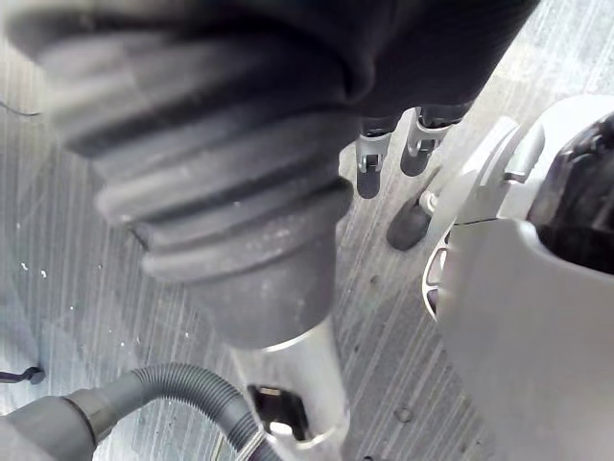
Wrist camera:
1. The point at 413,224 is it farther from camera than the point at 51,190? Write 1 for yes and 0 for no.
0
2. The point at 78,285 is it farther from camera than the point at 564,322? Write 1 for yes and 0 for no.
1
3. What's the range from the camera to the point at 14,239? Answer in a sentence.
Along the camera's viewing axis, the point at 14,239 is 33.2 in out.
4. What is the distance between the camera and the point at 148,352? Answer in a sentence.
The distance from the camera to the point at 148,352 is 30.6 in.
